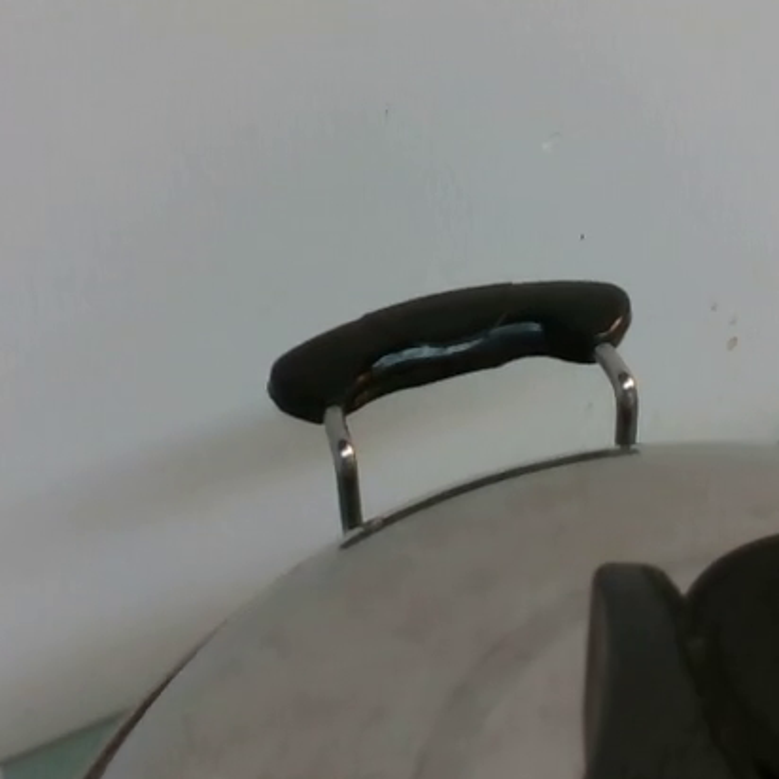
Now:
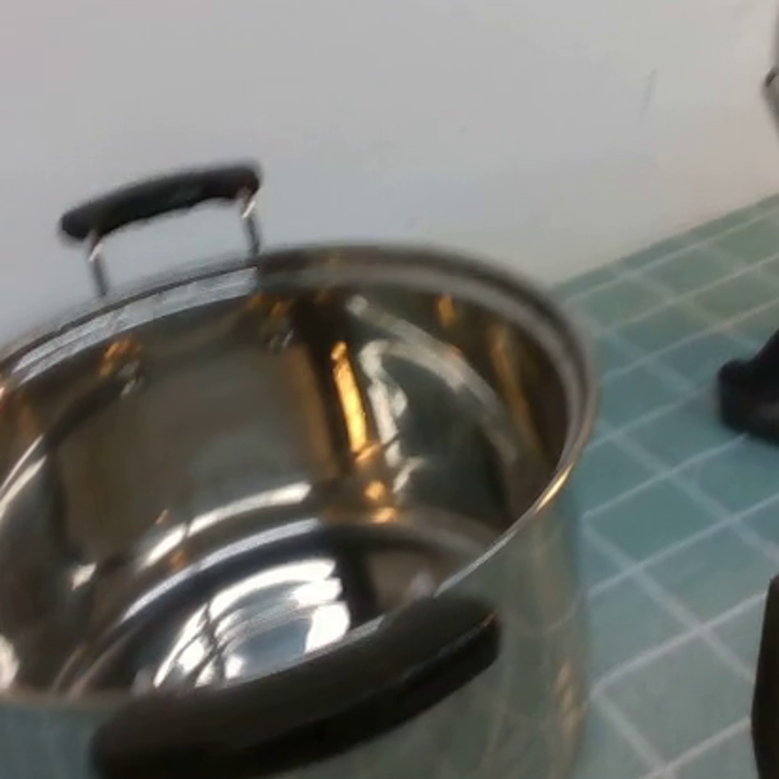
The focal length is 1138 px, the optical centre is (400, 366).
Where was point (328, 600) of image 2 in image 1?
out of view
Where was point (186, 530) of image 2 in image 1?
out of view
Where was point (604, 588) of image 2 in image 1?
out of view
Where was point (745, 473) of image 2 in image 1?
out of view
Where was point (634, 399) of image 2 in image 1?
out of view
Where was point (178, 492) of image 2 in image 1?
out of view
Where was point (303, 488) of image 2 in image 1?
out of view
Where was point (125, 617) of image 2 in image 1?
out of view
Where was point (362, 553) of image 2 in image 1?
out of view
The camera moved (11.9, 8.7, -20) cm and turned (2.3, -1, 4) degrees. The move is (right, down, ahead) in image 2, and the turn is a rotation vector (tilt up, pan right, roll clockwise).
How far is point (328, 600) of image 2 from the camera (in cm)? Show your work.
Match in image 1: out of view, so can't triangulate
Depth by eye ≈ 46.8 cm
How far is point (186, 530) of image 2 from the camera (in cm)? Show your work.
Match in image 1: out of view, so can't triangulate
Depth by eye ≈ 48.3 cm
